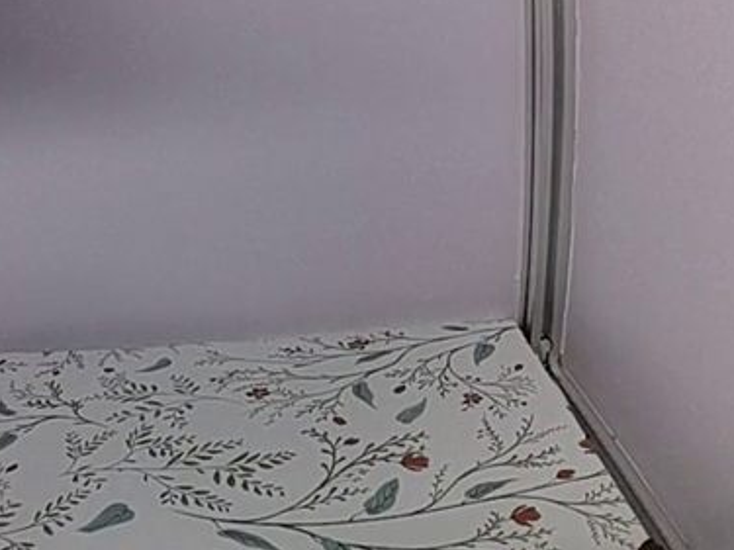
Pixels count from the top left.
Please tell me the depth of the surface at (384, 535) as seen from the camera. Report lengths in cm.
31.6

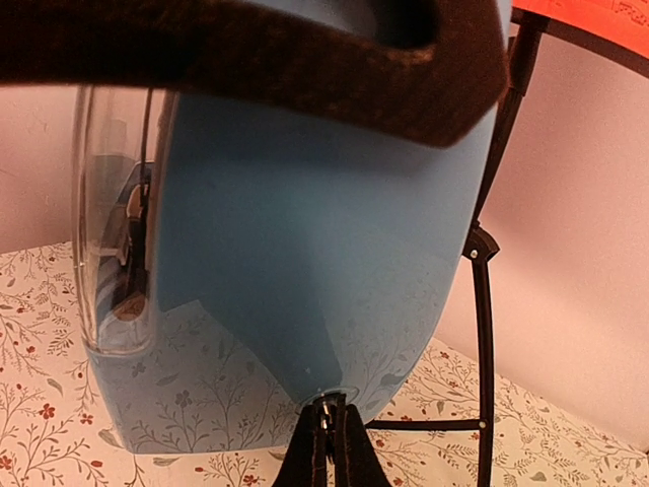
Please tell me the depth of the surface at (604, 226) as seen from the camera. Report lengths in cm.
43.0

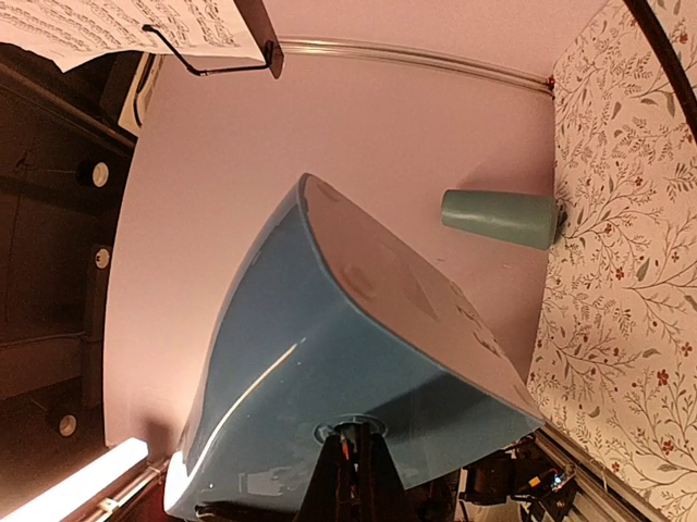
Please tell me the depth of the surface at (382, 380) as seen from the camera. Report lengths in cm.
8.3

